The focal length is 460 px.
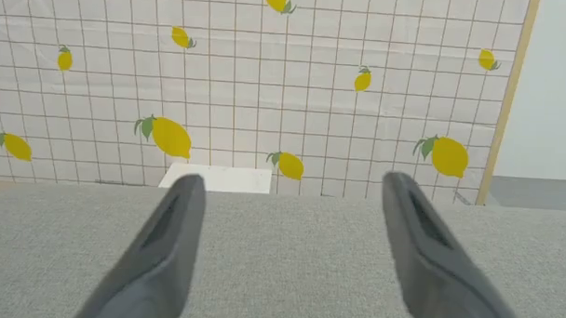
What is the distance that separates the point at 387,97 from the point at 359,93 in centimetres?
5.7

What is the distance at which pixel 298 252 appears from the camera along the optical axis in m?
0.36

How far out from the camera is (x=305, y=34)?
868 mm

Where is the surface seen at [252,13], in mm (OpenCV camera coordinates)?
(-57, -275, 853)

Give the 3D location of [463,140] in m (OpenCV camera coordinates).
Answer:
(0.378, -0.039, 0.956)

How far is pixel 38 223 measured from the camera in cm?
39.3

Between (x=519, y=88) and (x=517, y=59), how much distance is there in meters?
0.24

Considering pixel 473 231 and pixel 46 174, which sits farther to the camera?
pixel 46 174

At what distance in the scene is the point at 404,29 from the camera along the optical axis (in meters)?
0.86

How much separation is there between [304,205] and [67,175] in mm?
765

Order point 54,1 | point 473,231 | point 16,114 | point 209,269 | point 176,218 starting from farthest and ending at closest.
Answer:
1. point 16,114
2. point 54,1
3. point 473,231
4. point 209,269
5. point 176,218

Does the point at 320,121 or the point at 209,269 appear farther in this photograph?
the point at 320,121

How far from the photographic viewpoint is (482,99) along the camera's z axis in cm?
91.7

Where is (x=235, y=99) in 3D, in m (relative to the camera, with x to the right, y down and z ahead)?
(-0.096, -0.122, 0.928)

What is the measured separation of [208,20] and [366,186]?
478mm

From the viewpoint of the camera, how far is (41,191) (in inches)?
18.16

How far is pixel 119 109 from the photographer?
943 mm

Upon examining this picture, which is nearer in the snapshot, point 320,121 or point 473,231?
point 473,231

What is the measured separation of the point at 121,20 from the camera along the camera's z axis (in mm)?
862

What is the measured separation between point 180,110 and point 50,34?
0.29 meters

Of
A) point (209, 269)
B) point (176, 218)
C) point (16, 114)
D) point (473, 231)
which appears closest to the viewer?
point (176, 218)

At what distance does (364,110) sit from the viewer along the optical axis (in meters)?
0.93

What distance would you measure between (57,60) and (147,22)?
0.21m
